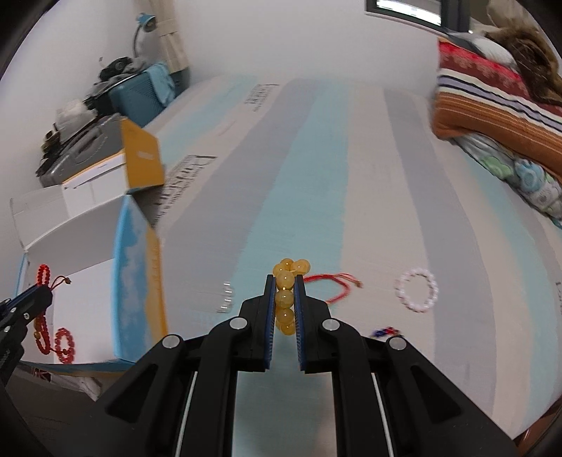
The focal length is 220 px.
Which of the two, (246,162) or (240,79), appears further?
(240,79)

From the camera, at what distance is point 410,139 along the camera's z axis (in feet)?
1.873

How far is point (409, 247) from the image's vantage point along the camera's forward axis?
0.320 metres

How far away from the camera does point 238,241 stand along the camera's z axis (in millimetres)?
340

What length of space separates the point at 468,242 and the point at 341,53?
0.958 meters

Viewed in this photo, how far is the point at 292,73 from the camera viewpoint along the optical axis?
88.7cm

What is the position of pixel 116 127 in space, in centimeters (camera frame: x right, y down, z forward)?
(-74.4, -44.5, 64.6)

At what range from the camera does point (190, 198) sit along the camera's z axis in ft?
1.363

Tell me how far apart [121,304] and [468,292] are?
48.1 cm

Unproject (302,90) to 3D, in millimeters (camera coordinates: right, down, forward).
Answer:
(68, -593, 788)

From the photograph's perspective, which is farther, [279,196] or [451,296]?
[279,196]

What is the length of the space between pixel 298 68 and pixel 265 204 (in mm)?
886

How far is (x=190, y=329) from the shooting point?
0.250 m

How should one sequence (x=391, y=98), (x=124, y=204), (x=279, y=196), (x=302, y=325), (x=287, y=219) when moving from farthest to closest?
(x=391, y=98) > (x=279, y=196) > (x=287, y=219) > (x=124, y=204) > (x=302, y=325)

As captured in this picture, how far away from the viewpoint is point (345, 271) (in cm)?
30.0

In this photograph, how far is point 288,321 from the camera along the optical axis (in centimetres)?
11.1

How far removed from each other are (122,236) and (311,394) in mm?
296

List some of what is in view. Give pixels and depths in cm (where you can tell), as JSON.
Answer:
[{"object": "yellow bead bracelet", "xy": [286, 281]}, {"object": "striped sheet", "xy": [315, 158], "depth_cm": 49.3}]
